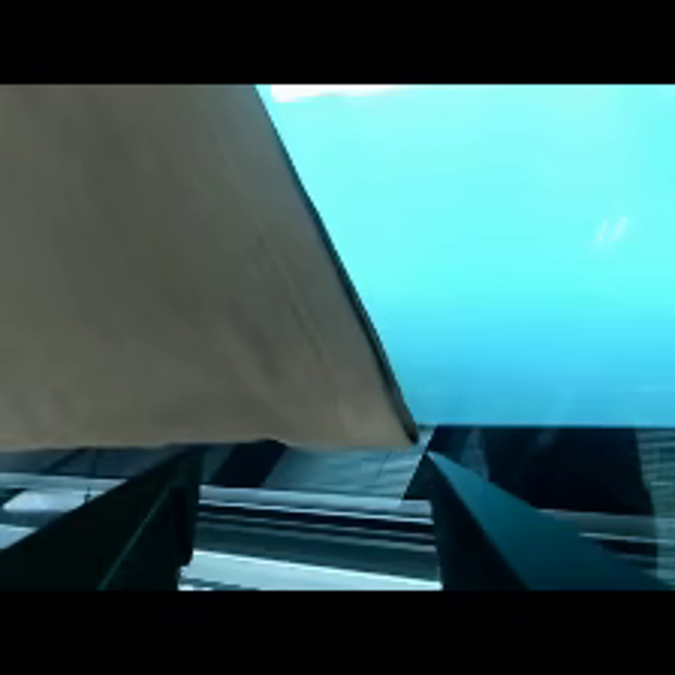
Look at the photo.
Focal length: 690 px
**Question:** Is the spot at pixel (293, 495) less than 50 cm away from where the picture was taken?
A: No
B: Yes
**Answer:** B

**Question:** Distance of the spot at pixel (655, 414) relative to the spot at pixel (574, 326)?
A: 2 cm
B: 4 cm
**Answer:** B

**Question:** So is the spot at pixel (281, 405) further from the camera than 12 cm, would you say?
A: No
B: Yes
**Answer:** B

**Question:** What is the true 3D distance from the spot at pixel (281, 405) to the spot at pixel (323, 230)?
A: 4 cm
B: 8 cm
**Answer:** B

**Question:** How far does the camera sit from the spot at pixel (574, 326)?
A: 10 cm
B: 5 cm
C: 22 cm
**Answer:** C

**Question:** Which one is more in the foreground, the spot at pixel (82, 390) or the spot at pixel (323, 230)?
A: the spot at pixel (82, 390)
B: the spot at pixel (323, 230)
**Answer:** B

